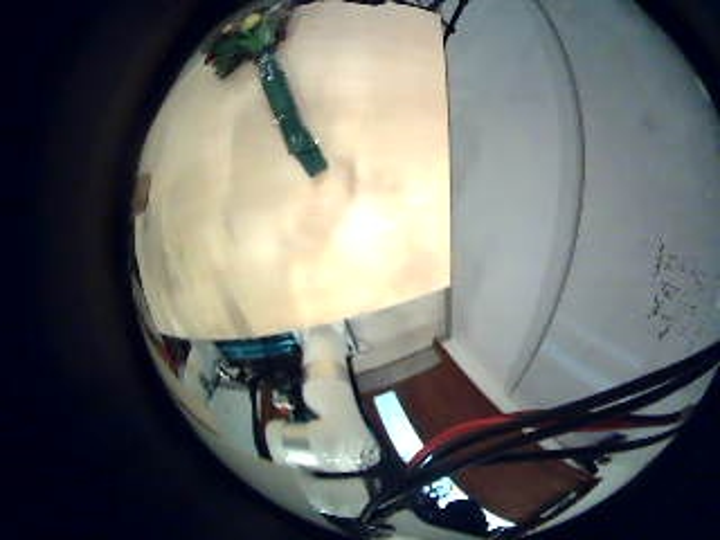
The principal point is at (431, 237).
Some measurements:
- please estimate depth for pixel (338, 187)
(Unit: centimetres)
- 26.4 centimetres.
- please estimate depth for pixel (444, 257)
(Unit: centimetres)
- 41.9 centimetres.
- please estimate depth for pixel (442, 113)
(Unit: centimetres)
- 32.0 centimetres.
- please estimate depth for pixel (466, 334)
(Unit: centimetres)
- 128.2 centimetres.
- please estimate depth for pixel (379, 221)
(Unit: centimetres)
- 31.6 centimetres.
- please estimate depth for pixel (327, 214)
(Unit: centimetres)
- 26.5 centimetres.
